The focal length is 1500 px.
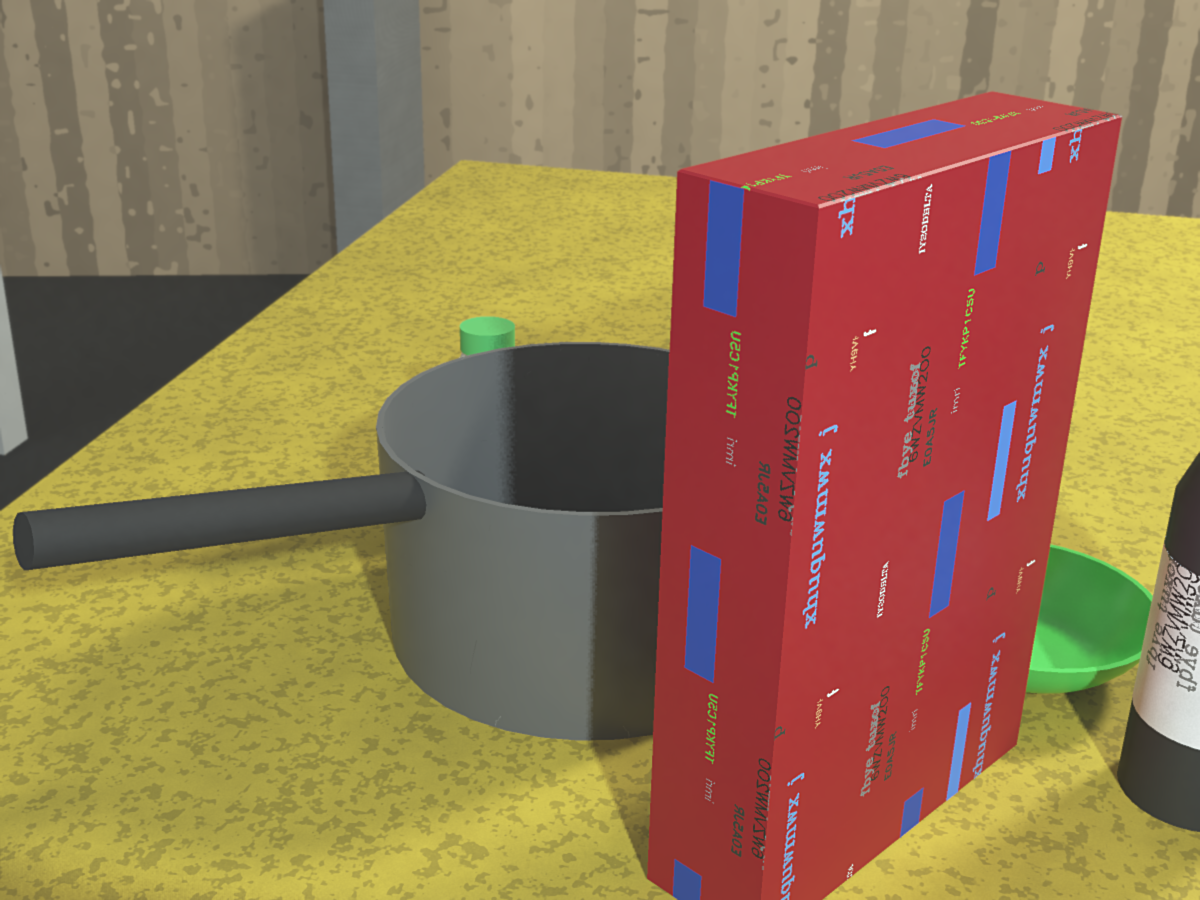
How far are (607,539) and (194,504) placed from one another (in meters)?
0.167

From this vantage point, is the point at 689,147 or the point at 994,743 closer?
the point at 994,743

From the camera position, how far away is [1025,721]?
0.689 m

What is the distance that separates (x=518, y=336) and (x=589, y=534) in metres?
0.522

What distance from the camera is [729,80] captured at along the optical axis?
3593mm

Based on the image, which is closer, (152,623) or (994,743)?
(994,743)

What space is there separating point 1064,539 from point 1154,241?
0.635 meters

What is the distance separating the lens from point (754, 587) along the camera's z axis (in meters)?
0.496

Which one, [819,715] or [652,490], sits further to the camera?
[652,490]

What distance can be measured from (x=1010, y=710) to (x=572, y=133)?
310.0 centimetres

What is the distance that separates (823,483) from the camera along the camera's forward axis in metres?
0.482

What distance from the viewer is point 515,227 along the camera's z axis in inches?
54.38

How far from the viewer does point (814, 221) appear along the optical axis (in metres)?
0.434

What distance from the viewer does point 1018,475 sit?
0.584 metres

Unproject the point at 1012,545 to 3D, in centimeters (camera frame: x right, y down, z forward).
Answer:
(16.6, 3.8, 60.1)

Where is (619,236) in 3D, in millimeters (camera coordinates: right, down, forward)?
(18, -194, 1362)

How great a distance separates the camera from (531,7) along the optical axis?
3.482 meters
